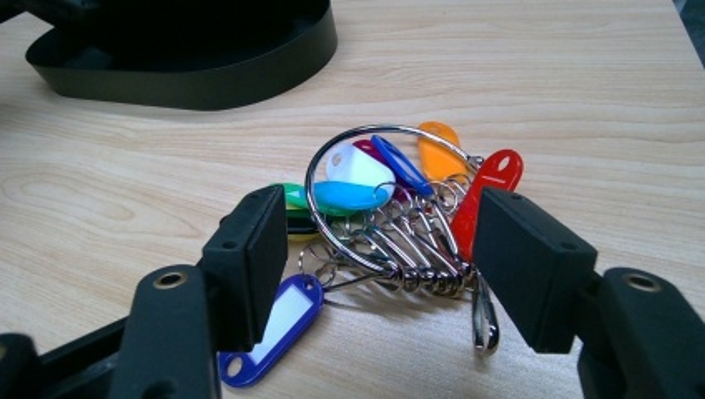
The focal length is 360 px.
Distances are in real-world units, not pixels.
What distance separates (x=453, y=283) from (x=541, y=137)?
10.3 cm

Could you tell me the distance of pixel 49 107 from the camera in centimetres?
30.4

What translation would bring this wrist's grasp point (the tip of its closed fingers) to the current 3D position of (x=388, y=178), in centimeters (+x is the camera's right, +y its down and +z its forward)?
(0.7, -1.6, 4.9)

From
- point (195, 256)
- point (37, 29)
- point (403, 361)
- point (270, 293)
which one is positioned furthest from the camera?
point (37, 29)

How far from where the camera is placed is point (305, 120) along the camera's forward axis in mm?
228

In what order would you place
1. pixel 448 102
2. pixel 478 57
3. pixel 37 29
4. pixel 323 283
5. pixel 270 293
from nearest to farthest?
pixel 270 293, pixel 323 283, pixel 448 102, pixel 478 57, pixel 37 29

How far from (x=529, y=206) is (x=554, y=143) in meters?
0.11

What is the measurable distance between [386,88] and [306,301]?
0.512 feet

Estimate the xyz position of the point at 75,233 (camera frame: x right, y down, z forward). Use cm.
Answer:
(-14.9, 1.9, 19.3)

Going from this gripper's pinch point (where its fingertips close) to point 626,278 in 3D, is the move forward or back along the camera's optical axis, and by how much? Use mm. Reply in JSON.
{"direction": "back", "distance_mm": 47}

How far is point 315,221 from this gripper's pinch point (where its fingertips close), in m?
0.04

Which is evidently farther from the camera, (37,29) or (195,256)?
(37,29)

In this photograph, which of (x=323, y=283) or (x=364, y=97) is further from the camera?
(x=364, y=97)

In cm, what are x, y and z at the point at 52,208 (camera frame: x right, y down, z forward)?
(-17.6, 0.6, 21.1)

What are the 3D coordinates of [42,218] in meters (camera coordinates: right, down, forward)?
(-0.178, 0.011, 0.206)

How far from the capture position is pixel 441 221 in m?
0.14

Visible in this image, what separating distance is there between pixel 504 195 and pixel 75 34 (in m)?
0.36

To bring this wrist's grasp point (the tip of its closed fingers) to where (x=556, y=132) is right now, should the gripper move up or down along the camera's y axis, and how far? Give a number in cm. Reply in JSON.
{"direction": "up", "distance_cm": 4.1}

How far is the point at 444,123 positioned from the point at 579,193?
0.08 m

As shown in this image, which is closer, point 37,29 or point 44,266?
point 44,266

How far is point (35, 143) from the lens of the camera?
0.873 ft

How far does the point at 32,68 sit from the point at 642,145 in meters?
0.52

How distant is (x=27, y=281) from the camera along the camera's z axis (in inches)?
6.91

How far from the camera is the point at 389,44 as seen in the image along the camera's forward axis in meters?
0.28

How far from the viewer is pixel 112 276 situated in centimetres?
16.9

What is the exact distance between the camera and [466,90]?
222mm

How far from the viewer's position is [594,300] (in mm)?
67
